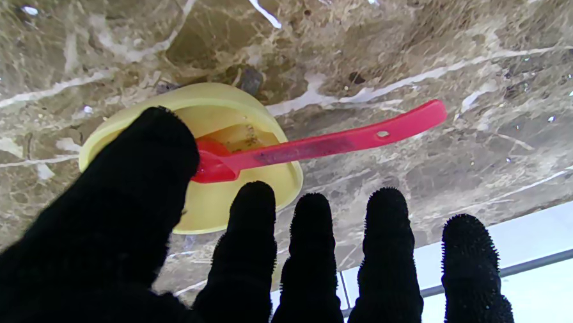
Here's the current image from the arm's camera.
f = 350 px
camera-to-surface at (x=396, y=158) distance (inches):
10.1
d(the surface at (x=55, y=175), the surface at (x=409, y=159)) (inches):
9.5
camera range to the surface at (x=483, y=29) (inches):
7.1
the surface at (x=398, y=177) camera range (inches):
10.8
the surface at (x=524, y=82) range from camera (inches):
8.5
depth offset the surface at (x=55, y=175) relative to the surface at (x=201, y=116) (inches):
2.0
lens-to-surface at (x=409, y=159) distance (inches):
10.2
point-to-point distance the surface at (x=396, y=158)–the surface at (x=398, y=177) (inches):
1.0
